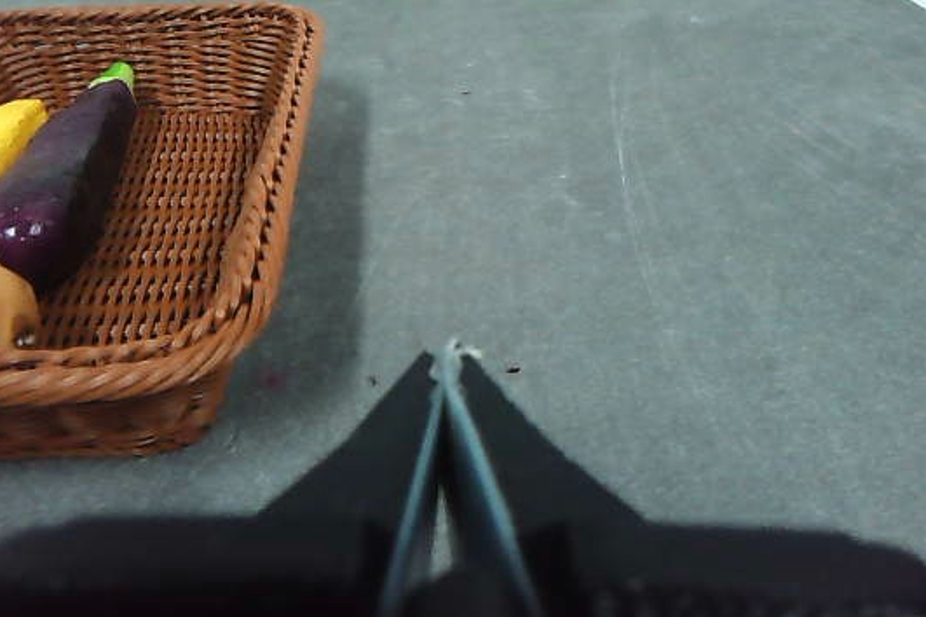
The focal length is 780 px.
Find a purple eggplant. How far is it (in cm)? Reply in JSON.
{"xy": [39, 218], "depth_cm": 28.6}
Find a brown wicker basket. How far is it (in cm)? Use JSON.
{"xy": [122, 377], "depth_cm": 21.4}
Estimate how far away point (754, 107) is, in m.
0.476
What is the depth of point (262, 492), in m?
0.251
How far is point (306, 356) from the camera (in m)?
0.300
